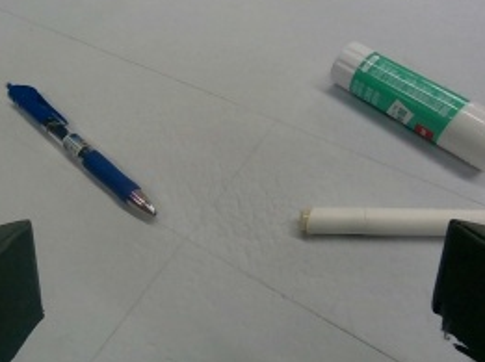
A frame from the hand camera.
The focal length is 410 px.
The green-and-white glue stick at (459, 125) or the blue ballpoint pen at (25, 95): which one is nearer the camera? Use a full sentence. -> Between the green-and-white glue stick at (459, 125) and the blue ballpoint pen at (25, 95), the lens is nearest to the green-and-white glue stick.
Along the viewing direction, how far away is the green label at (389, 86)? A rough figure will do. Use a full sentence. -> The range from the camera to the green label at (389, 86) is 22 centimetres.
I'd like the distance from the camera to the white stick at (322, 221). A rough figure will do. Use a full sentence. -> In camera coordinates, the white stick at (322, 221) has a depth of 19 centimetres.
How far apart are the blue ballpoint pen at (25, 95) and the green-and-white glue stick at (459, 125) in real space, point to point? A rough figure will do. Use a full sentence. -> distance from the blue ballpoint pen at (25, 95) to the green-and-white glue stick at (459, 125) is roughly 25 centimetres
